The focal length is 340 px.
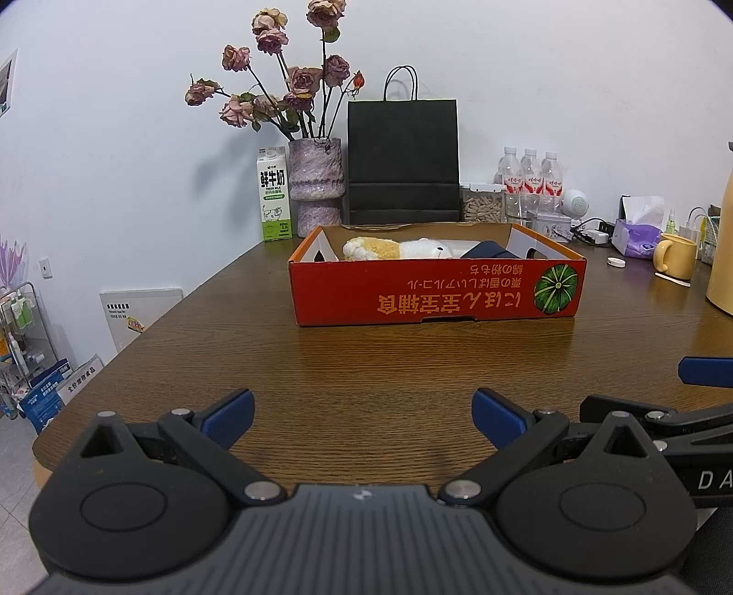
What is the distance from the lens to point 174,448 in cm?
7.6

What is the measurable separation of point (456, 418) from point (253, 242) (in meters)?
0.85

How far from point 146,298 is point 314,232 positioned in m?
0.88

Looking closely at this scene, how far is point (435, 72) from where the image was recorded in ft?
2.37

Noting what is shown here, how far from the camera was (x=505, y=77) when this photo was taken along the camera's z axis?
0.70 m

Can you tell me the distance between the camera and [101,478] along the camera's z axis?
0.05 meters

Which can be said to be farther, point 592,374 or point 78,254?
point 78,254

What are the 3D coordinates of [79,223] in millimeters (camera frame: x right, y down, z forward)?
(-1085, -318, 936)

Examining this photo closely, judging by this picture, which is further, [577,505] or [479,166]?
[479,166]

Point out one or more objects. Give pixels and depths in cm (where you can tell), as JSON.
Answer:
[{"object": "brown wooden table", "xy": [367, 366], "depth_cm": 29.4}, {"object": "wire rack", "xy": [21, 321]}, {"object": "red cardboard box", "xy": [435, 293], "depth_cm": 34.2}, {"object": "wall socket", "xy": [46, 268]}, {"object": "plain white wall", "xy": [550, 92], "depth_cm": 70.4}, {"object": "plush toy", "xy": [394, 250], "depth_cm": 37.7}]

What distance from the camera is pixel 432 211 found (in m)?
0.76

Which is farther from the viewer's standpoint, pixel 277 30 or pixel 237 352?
pixel 277 30

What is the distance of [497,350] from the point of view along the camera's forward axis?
305 mm

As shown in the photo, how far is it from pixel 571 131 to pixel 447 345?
84.5 cm

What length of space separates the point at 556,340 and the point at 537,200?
1.979 feet

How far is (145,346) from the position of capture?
0.34 m

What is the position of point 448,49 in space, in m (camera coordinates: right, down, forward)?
(0.222, -0.676, 0.691)

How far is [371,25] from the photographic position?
0.68 meters
